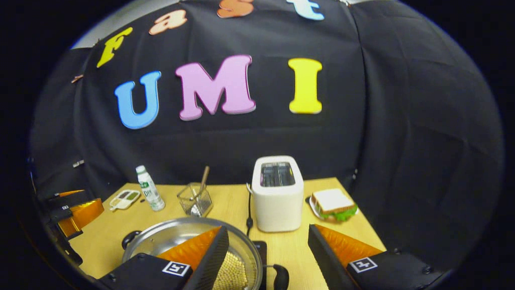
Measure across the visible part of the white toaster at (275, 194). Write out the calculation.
Physical size ≈ 12.3 cm
Endpoints: (251, 194), (303, 194)
Size in pixels = 303 - 251 = 52 px
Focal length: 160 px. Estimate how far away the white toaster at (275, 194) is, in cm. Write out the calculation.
Distance = focal length · physical size / size in pixels = 160 · 12.3 / 52 = 37.8 cm
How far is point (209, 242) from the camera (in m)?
0.110
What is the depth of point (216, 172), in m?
0.820
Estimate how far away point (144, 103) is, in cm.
61.4
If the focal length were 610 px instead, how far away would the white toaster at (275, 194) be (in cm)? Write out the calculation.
Distance = focal length · physical size / size in pixels = 610 · 12.3 / 52 = 144.3 cm
